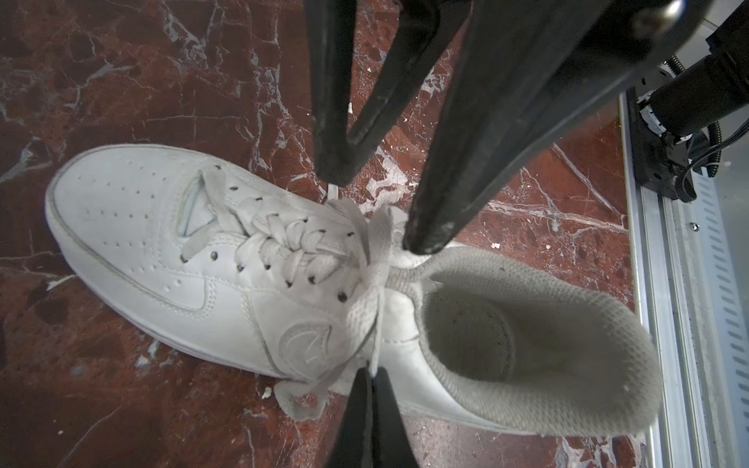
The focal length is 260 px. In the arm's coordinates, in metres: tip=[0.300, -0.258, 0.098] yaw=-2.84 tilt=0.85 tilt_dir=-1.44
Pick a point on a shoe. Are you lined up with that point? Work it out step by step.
Shoe: at (279, 286)
Spot straight below the gripper: (345, 365)
Error right in the image ≈ -0.037 m
Error up in the image ≈ 0.035 m
Image right, in the arm's axes = (cos(yaw), sin(yaw)) = (cos(-2.84), sin(-2.84)) = (-0.955, -0.297)
Image up, in the arm's axes = (-sin(yaw), cos(yaw)) = (0.297, -0.955)
Move = error right * image right + error up * image up = -0.037 * (-0.955, -0.297) + 0.035 * (0.297, -0.955) = (0.046, -0.022) m
Target = tip + move = (0.300, -0.258) + (0.046, -0.022) = (0.346, -0.280) m
Length of the move = sqrt(0.046^2 + (-0.022)^2) = 0.051 m
Lined up (within 0.02 m)? 0.051 >= 0.02, so no
